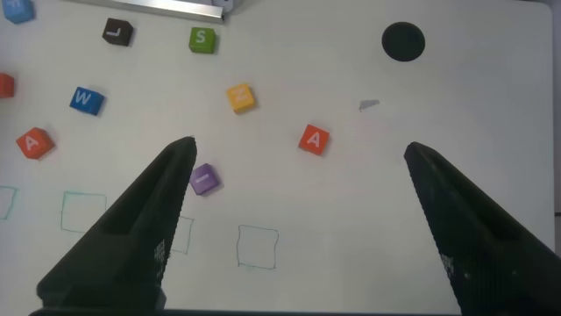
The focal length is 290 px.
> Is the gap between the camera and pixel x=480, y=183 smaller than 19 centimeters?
no
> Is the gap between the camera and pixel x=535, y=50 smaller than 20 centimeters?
no
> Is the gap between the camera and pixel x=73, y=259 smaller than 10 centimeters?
yes
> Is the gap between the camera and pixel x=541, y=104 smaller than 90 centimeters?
yes
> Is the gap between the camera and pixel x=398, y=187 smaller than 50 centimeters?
yes
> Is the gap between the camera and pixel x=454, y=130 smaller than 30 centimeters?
no
